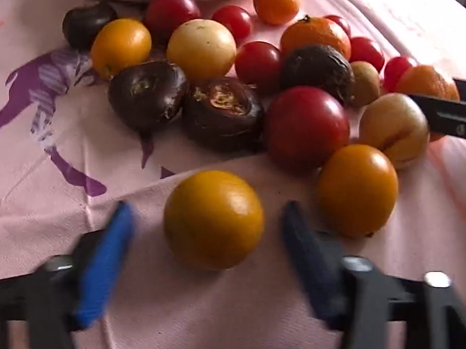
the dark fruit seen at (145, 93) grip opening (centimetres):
4.0
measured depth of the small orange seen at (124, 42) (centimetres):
16.2
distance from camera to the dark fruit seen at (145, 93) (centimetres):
14.3
